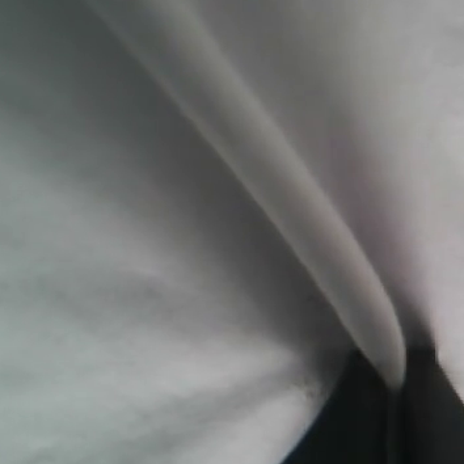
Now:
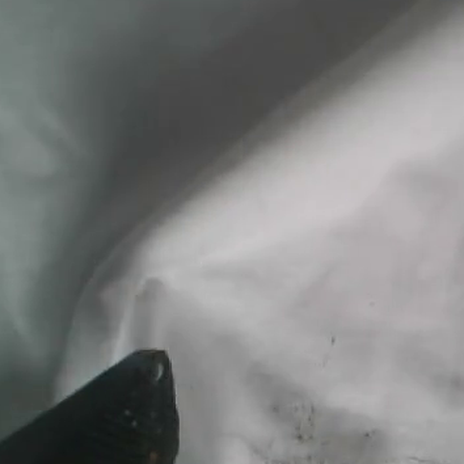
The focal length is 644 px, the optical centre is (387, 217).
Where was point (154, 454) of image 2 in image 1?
on the gripper
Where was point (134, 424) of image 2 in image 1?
on the gripper
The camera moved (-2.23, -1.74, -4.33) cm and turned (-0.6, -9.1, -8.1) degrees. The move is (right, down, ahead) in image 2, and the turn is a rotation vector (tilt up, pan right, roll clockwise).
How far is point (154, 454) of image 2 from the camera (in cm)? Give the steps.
In image 1: it moves with the camera, so can't triangulate
Estimated depth ≈ 10.9 cm
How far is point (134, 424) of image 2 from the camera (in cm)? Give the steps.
In image 1: it moves with the camera, so can't triangulate
Estimated depth ≈ 10.1 cm
